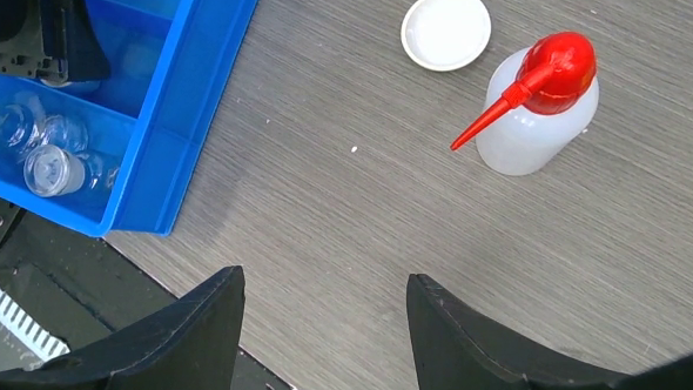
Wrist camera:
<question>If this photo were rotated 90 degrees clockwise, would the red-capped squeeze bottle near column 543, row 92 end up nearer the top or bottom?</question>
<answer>bottom</answer>
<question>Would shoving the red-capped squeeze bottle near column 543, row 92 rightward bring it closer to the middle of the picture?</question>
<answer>no</answer>
